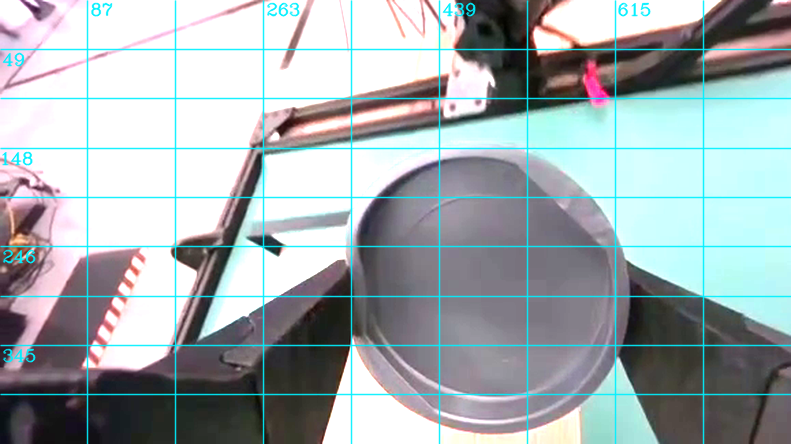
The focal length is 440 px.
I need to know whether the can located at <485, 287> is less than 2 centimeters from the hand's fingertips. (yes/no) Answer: yes
